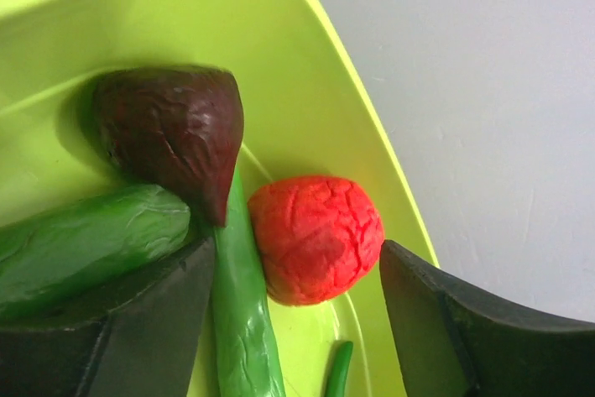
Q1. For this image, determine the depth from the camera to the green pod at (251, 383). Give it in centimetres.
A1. The green pod at (251, 383) sits about 14.9cm away.

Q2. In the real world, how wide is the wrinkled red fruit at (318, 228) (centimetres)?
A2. I'd estimate 5.7cm.

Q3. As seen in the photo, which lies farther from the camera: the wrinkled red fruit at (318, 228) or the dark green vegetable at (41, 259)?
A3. The wrinkled red fruit, I'd say.

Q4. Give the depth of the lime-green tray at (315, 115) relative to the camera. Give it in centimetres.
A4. Close to 17.0cm.

